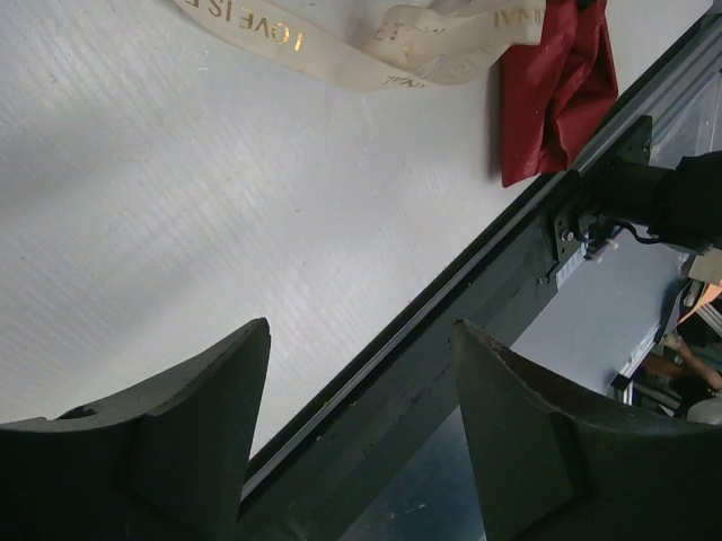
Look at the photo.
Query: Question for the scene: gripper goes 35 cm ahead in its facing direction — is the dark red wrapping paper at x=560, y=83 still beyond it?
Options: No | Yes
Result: No
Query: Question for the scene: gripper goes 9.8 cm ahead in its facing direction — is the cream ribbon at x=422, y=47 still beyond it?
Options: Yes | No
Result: Yes
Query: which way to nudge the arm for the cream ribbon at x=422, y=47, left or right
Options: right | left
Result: right
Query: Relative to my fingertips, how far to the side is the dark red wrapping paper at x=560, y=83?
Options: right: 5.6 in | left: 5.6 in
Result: right: 5.6 in
